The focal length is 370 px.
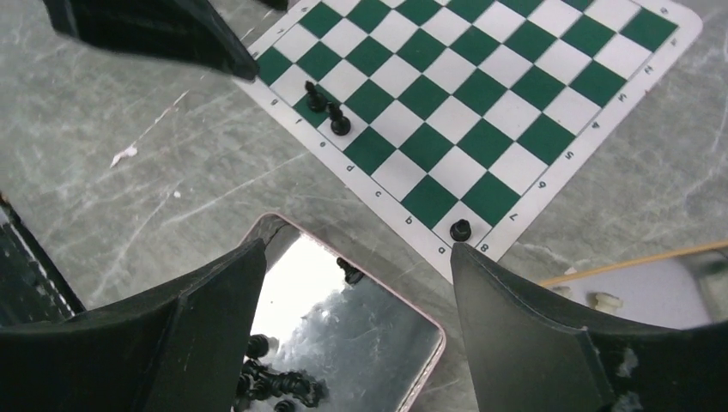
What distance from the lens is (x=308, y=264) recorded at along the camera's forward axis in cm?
32.7

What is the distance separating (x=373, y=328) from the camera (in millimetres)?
305

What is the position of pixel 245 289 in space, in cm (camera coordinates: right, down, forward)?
(-4.2, 2.8, 12.4)

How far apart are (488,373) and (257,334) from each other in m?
0.260

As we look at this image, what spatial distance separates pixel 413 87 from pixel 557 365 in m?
0.331

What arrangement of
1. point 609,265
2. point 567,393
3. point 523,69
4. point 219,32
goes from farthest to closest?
1. point 523,69
2. point 609,265
3. point 219,32
4. point 567,393

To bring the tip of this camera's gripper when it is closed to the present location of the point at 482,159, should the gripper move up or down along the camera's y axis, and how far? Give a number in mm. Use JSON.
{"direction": "up", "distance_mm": 59}

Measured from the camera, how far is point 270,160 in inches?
14.34

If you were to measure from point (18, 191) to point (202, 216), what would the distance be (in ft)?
0.728

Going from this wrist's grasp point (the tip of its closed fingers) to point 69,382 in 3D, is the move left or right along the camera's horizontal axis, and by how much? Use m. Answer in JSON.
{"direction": "left", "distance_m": 0.039}

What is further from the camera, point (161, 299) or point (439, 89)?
point (439, 89)

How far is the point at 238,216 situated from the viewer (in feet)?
1.158

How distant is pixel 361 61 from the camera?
1.243 ft

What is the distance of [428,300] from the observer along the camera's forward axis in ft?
1.011

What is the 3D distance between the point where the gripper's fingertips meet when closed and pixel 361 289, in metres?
0.174

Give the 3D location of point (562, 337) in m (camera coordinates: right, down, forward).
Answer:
(0.032, 0.022, 0.061)

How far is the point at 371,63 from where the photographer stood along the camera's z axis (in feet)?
1.235

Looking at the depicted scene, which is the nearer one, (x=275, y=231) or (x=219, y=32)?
(x=219, y=32)

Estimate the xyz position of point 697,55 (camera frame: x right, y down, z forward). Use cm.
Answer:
(29.4, -13.4, 33.2)

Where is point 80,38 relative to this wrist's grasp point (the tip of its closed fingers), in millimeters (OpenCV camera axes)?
(-124, -93, 16)

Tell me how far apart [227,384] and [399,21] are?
0.374m

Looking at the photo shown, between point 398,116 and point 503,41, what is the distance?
128 mm

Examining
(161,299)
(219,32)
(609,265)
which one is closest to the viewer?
(161,299)

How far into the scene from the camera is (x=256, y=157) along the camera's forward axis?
36.7cm

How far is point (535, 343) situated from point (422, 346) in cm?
24.0

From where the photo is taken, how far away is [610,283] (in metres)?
0.289

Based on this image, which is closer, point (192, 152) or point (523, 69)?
point (523, 69)
